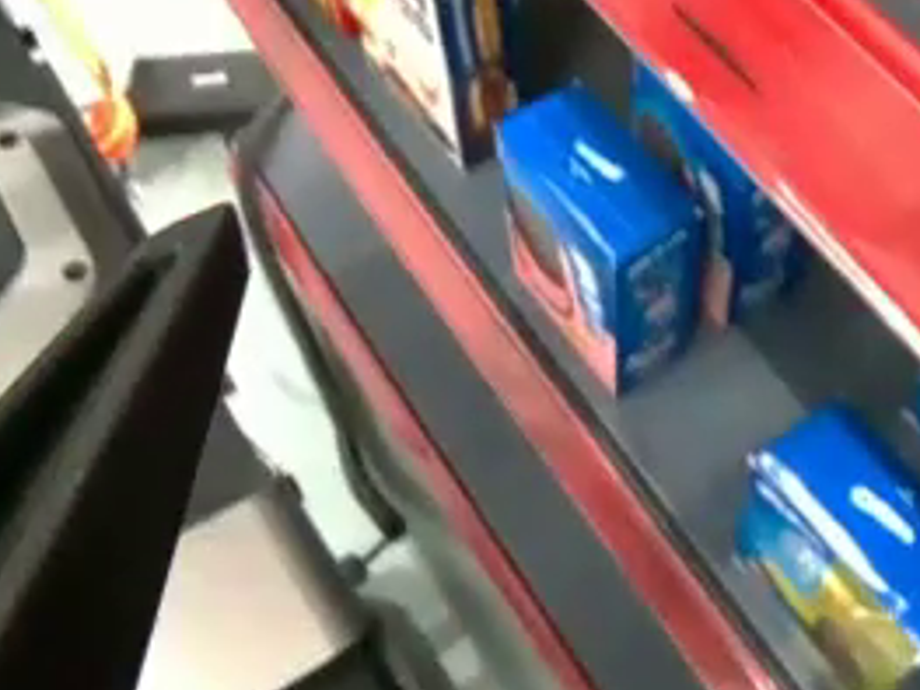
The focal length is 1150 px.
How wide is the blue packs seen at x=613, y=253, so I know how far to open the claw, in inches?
Somewhere near 5.7 inches.
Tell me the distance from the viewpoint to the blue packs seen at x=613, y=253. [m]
Roughly 0.500 meters from the viewpoint.
